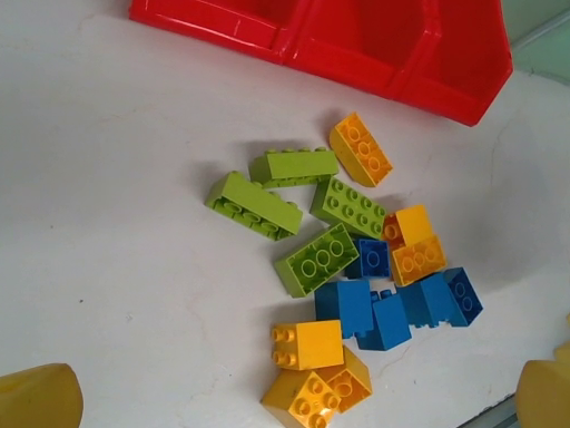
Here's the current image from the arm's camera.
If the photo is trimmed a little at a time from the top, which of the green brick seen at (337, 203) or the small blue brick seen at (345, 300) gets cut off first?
The green brick
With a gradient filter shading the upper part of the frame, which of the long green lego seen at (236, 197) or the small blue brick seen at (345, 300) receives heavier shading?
The long green lego
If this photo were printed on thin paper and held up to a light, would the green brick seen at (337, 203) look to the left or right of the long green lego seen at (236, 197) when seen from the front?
Right
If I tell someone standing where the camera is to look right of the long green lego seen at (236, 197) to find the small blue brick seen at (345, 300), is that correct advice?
Yes
